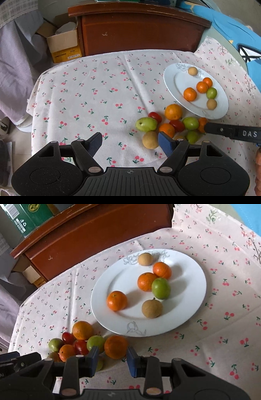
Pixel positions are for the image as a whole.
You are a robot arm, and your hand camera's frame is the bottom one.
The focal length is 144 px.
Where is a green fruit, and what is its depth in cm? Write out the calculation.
Pixel: (161, 288)
Opposite edges: (161, 277), (161, 300)
Apparent size = 300 - 277 = 23 px
Actual size ≈ 3.3 cm
Depth = focal length · actual size / apparent size = 144 · 3.3 / 23 = 20.7 cm
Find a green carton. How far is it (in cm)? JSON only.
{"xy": [22, 211], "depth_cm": 24.0}
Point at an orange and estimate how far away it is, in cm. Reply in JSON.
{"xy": [116, 347], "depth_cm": 17.8}
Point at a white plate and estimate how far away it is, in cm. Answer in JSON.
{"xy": [186, 267], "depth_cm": 22.0}
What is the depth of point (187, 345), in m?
0.16
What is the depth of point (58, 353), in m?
0.23
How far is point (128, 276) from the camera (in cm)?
27.7
